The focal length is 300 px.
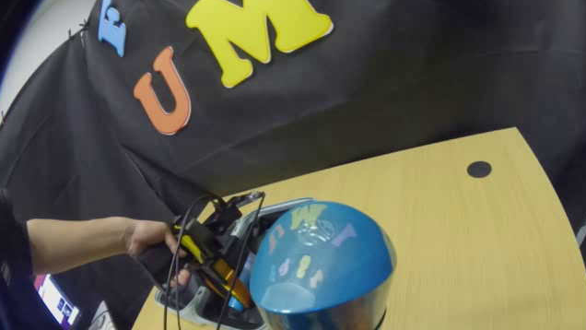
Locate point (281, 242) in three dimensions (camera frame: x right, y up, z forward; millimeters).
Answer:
(-3, -22, 75)

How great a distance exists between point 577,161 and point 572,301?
0.660 m

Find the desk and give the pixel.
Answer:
(479,280)

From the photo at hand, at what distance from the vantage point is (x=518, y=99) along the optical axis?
0.607 metres

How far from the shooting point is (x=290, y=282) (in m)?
0.065

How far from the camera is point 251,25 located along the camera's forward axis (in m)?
0.725

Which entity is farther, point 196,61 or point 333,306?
point 196,61

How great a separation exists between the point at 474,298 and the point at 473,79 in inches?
22.67

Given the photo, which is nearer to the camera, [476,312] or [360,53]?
[476,312]

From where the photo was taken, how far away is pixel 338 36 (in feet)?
2.234

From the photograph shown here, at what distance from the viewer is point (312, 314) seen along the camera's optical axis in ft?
0.197

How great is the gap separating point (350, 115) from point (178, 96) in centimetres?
54.9

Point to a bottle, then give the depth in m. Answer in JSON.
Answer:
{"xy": [322, 290], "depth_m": 0.062}

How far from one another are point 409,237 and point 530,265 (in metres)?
0.232

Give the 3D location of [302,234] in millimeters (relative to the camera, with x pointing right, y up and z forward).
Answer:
(2, -19, 73)

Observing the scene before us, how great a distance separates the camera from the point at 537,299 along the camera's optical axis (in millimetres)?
274

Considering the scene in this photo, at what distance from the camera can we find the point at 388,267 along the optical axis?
69 mm

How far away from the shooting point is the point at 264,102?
84.4 centimetres

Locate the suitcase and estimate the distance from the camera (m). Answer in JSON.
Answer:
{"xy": [203, 312], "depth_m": 0.518}

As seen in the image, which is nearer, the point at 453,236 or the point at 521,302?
the point at 521,302
